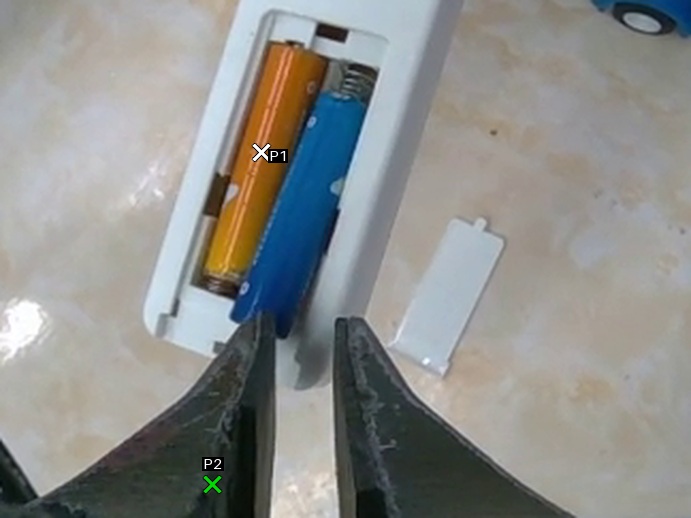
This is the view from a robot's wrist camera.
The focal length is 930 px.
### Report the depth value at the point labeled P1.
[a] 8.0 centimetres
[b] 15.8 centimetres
b

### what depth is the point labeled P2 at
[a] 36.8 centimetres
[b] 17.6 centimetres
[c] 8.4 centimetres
c

